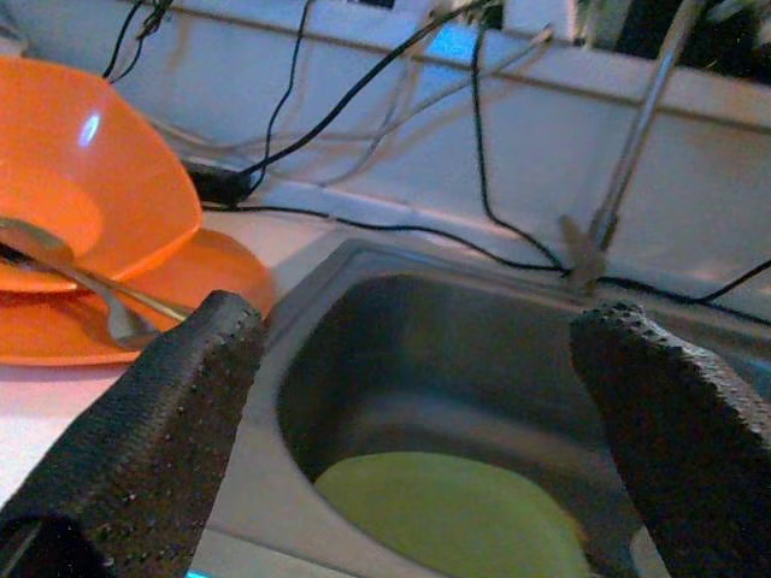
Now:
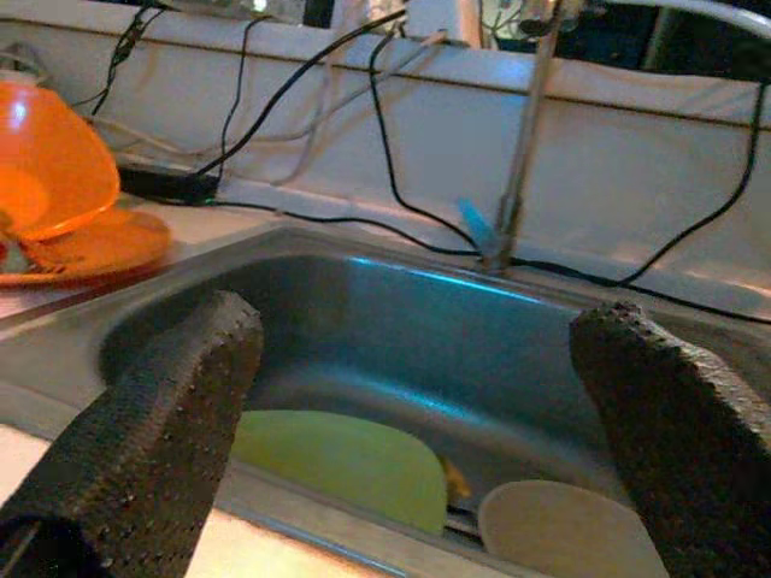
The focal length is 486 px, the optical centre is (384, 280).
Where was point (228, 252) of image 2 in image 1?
[318, 278]
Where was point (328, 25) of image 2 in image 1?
[391, 5]
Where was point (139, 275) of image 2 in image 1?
hidden
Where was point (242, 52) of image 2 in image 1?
[299, 33]
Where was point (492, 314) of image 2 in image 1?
hidden
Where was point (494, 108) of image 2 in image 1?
[598, 117]
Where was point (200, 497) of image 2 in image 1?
on the gripper
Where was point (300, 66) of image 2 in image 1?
[372, 54]
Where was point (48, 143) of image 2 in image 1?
[102, 147]
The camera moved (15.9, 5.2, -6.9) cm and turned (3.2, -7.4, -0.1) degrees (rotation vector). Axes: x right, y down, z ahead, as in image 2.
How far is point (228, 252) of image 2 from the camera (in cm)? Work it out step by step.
Match in image 1: (318, 278)
Lens distortion: small
Corrected for the turn = (318, 278) rotated by (-3.2, 7.4, 0.1) degrees = (381, 305)
Parallax in x = 381 - 228 = 153 px
Pixels from centre = 381 - 384 = -3 px
Depth = (focal length × move right - pixels from centre × move ahead) / parallax = (486 × 15.9 - (-3) × (-6.9)) / 153 = (7727.4 - 20.7) / 153 = 7706.7 / 153 = 50.4 cm
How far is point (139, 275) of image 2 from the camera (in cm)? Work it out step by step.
Match in image 1: hidden, so can't triangulate
Depth ≈ 39.9 cm
